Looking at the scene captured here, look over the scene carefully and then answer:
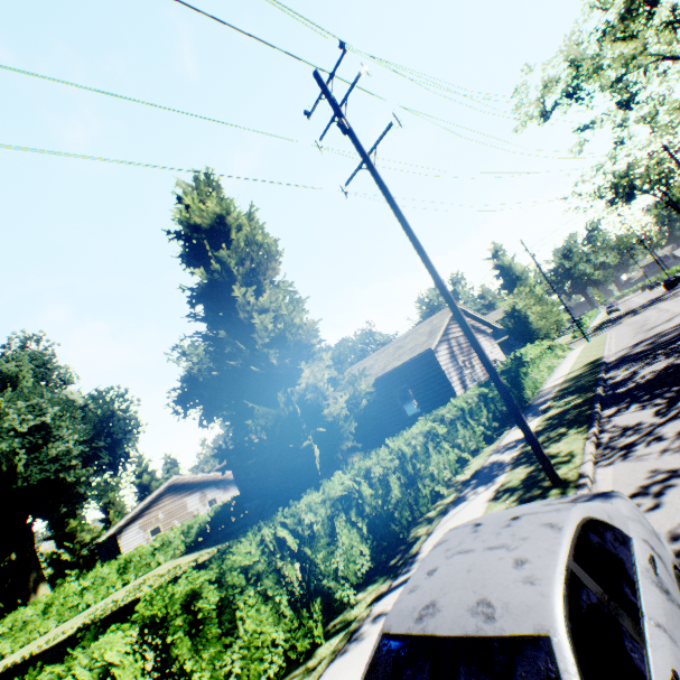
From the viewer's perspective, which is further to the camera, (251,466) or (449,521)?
(251,466)

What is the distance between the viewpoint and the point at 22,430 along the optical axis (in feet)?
86.4

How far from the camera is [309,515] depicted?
6843 mm

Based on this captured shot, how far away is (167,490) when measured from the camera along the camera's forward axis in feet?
105

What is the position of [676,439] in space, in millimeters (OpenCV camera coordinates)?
(6572, 1950, 7047)

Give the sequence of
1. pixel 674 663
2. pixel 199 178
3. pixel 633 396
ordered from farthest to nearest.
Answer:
1. pixel 199 178
2. pixel 633 396
3. pixel 674 663

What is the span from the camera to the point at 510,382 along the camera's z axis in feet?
58.7

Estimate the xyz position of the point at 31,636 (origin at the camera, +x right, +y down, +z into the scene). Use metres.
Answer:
(-19.39, 18.68, 22.50)

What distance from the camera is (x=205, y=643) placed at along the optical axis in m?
4.98

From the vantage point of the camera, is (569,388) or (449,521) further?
(569,388)

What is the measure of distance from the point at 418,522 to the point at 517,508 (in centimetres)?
665

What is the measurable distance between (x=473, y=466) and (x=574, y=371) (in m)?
12.8

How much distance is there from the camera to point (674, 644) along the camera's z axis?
2.27m

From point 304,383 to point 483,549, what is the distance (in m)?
14.7

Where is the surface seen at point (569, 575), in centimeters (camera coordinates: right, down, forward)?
(151, 155, 237)

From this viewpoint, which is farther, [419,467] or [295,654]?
[419,467]

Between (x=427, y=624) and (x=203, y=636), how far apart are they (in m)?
3.94

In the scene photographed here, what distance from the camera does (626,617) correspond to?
2283 millimetres

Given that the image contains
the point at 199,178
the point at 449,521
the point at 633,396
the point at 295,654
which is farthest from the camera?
the point at 199,178

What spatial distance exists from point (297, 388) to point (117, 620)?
40.1 ft

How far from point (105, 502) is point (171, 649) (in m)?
60.3

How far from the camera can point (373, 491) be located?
27.0 ft

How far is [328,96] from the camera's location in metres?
9.70
